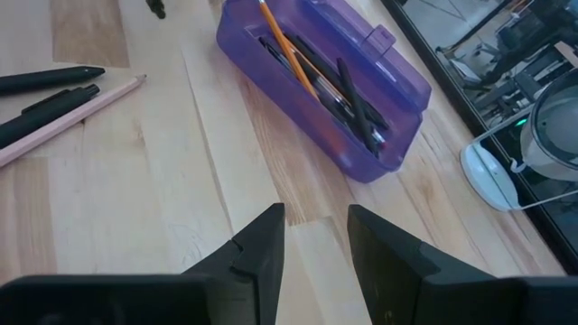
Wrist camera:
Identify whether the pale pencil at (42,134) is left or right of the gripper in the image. left
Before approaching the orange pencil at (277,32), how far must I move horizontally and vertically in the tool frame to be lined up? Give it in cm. 2.3 to the left and 7.5 up
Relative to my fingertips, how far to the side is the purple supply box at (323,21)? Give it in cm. 2.9 to the right
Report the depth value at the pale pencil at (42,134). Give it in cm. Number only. 16.7
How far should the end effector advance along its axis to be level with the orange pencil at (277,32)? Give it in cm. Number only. 21.5
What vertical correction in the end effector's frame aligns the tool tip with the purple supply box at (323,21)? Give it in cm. 9.3 up
